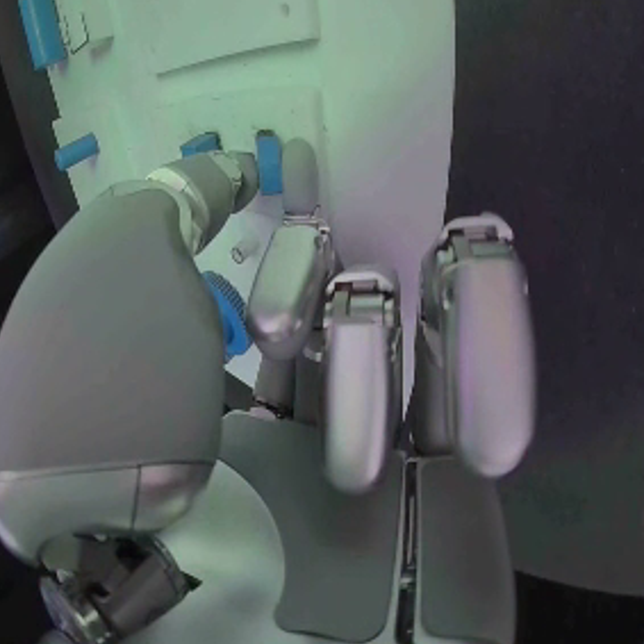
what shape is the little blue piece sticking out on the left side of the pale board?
it's a short cylinder.
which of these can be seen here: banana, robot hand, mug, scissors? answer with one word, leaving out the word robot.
hand
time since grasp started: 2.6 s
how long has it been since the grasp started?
it's been 2.6 s since the grasp started.
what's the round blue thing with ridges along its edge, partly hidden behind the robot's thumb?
it looks like a blue gear.
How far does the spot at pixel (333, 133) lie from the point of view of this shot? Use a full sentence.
The image puts the spot at pixel (333, 133) at a depth of 11.7 cm.
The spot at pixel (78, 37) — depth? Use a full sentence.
The spot at pixel (78, 37) appears at a camera distance of 12.6 cm.
